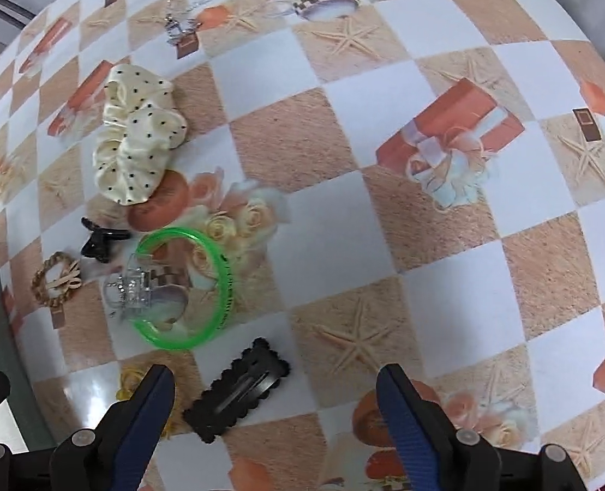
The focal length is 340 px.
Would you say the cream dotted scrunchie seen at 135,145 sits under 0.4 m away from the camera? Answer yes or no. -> yes
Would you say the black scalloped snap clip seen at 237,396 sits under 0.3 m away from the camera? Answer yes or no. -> yes
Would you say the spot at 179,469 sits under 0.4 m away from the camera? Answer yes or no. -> yes
